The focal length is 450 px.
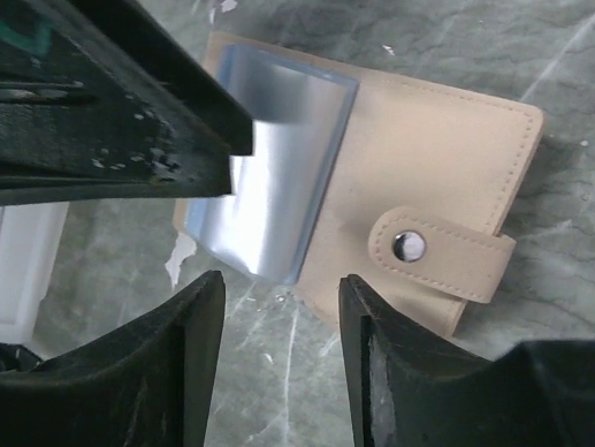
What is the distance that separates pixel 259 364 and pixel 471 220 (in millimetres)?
136

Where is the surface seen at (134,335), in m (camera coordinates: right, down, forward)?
(-0.033, 0.023, 0.091)

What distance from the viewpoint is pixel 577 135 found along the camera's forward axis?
156 millimetres

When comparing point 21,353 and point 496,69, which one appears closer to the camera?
point 496,69

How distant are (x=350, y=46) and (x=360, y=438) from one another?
15.2cm

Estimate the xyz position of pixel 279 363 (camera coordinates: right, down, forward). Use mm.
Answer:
(-9, 71, 228)

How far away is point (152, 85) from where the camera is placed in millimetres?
103

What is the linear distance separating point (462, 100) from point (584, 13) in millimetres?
50

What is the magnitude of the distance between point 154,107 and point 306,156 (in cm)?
10.1

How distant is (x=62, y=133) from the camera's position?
103 mm

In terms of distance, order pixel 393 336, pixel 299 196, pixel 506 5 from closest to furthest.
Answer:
1. pixel 393 336
2. pixel 506 5
3. pixel 299 196

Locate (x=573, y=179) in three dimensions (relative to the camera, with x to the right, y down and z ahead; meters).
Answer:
(0.097, -0.016, 0.158)

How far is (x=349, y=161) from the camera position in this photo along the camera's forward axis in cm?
19.1

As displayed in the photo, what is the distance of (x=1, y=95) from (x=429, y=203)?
13.1 centimetres

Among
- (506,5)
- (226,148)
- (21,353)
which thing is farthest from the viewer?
(21,353)

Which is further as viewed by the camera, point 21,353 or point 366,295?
point 21,353

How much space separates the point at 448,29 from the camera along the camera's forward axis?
0.172 meters

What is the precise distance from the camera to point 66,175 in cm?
10.5

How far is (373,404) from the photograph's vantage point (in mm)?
87

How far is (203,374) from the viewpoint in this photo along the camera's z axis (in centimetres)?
12.0

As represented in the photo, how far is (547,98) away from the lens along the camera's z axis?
6.26 inches

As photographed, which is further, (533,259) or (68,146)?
(533,259)

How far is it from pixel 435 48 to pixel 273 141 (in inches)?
2.98
